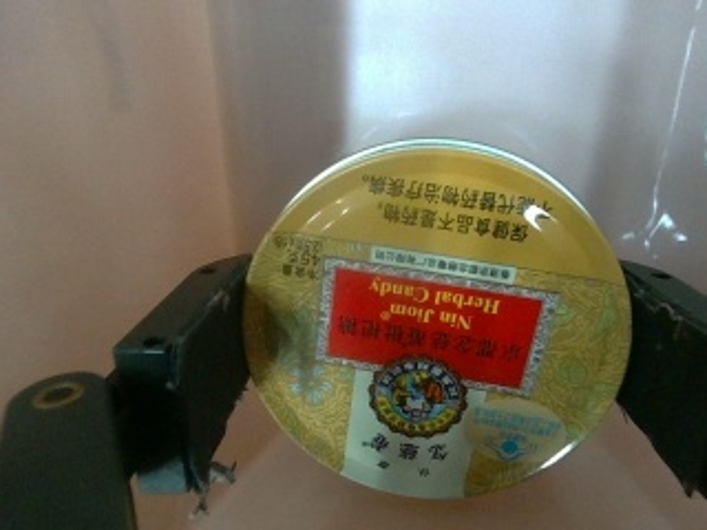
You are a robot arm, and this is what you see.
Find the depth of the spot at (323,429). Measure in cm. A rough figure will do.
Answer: 9 cm
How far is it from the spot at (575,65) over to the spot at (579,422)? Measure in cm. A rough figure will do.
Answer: 8 cm
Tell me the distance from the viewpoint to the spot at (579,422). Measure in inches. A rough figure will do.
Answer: 3 in
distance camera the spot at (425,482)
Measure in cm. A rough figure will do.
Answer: 9 cm
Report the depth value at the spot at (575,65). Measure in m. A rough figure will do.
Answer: 0.11 m
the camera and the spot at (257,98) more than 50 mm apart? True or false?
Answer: True
